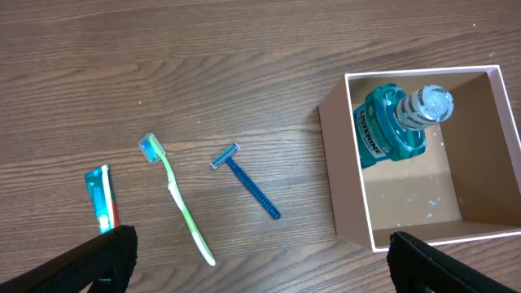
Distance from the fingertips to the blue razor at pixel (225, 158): 10.0 inches.
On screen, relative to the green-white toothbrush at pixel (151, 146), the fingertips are lower.
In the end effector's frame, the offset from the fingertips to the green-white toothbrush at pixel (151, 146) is 5.7 inches left, 3.2 inches down and 9.5 inches forward.
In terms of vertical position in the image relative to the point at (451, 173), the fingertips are further down.
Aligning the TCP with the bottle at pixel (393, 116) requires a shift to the right.
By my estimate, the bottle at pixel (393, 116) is 9.6 inches from the camera.
